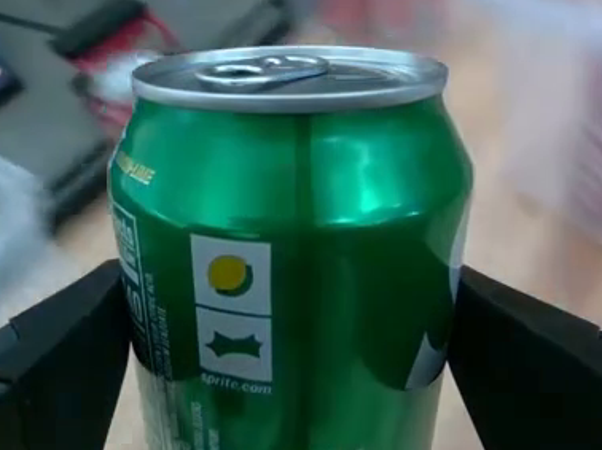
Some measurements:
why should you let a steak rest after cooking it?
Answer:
resting helps the meat hold on to its juices when you cut it.
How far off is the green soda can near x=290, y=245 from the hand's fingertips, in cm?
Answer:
About 4.3 cm.
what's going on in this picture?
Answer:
a drink can is held between two dark gripper fingers, with a blurry, cluttered background behind it.
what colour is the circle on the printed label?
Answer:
yellow
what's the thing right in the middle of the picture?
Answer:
it's a can of sprite.
